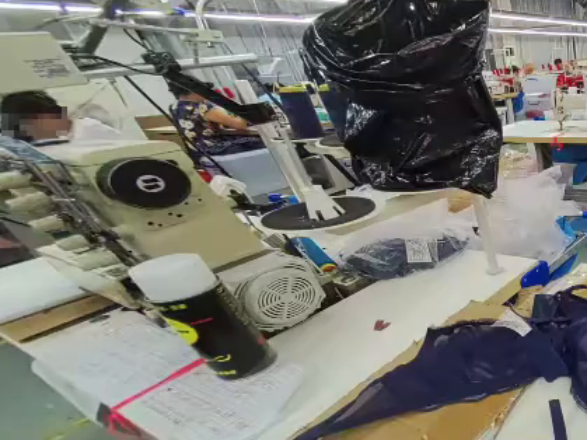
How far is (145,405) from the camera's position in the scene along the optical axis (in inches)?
26.02

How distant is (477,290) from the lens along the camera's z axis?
661 millimetres

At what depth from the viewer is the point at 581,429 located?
1.066ft

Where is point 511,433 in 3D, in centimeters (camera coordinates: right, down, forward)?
(17.1, 25.9, 35.6)

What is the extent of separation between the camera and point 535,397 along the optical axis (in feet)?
1.233

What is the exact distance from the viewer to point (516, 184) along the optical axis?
0.801 m

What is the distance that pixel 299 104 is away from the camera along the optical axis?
91.6 centimetres

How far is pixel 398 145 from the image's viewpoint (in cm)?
52.7

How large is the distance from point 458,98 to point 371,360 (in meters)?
0.412

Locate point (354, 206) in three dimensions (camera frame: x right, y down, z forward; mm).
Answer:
(60, -22, 544)

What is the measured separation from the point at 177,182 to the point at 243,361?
11.35 inches

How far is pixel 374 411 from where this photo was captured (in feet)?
1.493

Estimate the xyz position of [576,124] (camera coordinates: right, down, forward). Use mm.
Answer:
(1276, -687, 1989)

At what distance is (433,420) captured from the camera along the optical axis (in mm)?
411

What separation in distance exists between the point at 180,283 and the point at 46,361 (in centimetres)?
36.4
